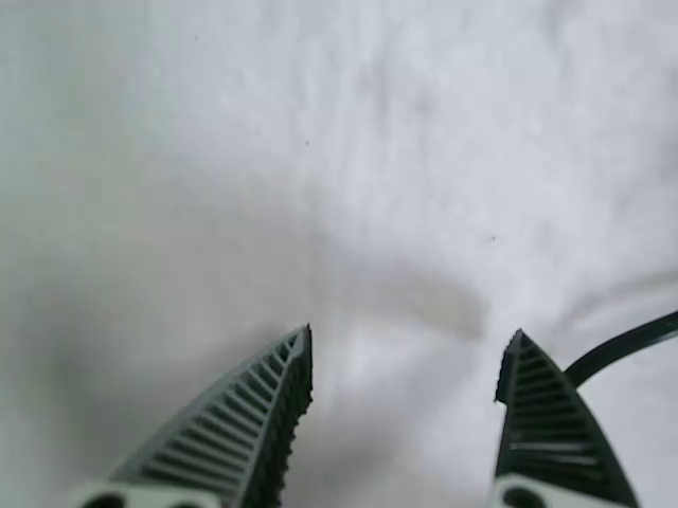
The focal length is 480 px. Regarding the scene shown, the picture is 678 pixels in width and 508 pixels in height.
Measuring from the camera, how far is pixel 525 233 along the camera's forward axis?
0.12 metres

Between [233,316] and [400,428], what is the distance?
0.06 m

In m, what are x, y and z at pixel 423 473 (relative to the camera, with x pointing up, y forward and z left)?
(-0.065, 0.139, -0.027)

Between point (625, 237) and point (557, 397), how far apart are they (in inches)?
1.86

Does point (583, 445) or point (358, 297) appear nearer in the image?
point (583, 445)

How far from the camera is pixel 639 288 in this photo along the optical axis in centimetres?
11.6

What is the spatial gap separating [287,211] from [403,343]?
0.151 feet

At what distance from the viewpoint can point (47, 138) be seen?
0.388ft

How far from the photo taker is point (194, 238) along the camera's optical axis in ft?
0.40

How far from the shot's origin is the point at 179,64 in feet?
0.36

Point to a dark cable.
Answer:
[625, 345]

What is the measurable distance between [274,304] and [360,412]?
40mm

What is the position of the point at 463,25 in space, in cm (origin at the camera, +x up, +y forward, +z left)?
(4.8, 10.3, -2.9)

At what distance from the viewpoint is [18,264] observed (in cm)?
12.9

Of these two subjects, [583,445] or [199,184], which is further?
[199,184]

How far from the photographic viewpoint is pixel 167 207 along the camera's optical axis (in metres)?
0.12

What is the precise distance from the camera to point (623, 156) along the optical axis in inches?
4.26

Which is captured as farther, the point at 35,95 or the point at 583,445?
the point at 35,95
